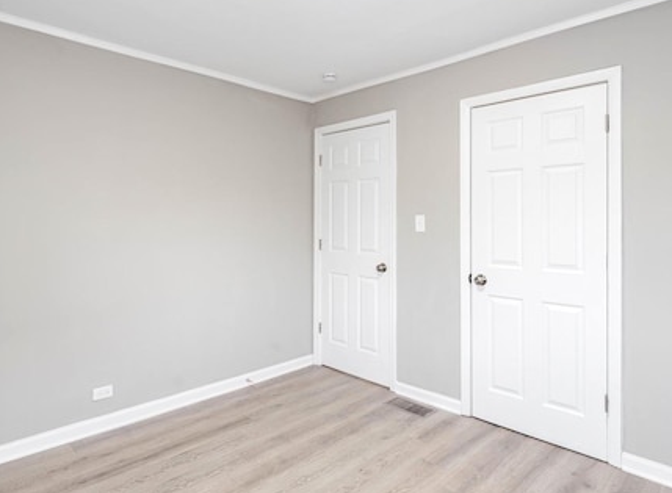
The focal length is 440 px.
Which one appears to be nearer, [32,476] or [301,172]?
[32,476]

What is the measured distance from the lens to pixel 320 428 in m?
3.01

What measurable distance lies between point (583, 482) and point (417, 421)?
3.29 feet

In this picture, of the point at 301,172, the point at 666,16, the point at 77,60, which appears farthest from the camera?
the point at 301,172

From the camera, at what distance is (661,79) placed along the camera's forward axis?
2.32 m

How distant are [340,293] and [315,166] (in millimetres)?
1216

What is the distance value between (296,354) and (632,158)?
299 cm

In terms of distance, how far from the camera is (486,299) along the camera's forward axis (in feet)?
10.1

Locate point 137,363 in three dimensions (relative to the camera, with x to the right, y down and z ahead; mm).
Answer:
(-1376, 800, 3075)

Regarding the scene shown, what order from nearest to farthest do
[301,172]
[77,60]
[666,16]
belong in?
[666,16] → [77,60] → [301,172]

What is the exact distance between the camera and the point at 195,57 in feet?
10.1

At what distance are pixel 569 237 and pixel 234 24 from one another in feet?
7.79

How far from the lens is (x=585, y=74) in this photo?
2.55 metres

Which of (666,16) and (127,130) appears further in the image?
(127,130)

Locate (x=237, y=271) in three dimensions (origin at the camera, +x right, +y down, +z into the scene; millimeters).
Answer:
(-819, 196, 3653)

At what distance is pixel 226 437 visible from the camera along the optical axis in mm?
2873

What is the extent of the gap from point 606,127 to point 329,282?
98.4 inches

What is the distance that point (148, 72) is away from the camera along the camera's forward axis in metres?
3.03

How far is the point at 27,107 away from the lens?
2.52 m

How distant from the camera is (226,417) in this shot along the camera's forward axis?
3154mm

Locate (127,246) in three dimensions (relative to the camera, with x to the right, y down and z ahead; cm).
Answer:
(-142, -1, 299)

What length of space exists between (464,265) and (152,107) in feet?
8.12
